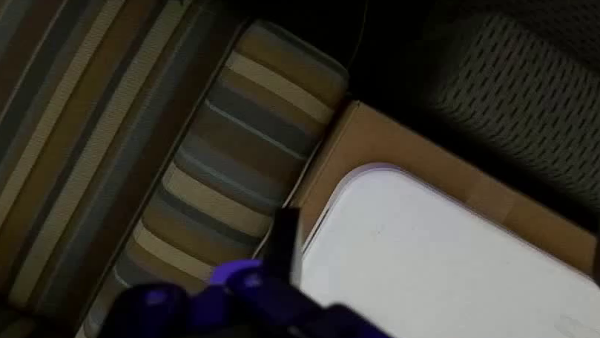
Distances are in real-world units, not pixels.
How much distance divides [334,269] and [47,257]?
1.490 ft

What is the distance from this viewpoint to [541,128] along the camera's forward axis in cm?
58.2

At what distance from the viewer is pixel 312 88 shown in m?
0.593

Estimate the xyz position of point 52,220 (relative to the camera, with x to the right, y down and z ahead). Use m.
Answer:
(-0.336, 0.070, 0.780)

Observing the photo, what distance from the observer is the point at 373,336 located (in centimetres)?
8.9

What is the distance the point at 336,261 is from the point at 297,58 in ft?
0.735

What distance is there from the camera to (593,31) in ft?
2.430

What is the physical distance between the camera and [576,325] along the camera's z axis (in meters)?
0.551

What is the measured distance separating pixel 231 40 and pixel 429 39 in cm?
26.6

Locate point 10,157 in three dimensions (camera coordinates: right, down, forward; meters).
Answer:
(-0.384, -0.016, 0.769)

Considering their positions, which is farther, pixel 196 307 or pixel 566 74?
pixel 566 74

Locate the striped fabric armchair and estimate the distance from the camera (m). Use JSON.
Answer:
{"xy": [63, 112], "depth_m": 0.760}

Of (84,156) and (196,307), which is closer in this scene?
(196,307)

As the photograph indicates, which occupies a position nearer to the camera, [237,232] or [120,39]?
[237,232]

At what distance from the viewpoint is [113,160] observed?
76.8cm

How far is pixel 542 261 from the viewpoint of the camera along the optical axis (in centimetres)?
54.0

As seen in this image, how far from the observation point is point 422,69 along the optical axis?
0.667m

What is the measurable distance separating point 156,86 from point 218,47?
0.098m
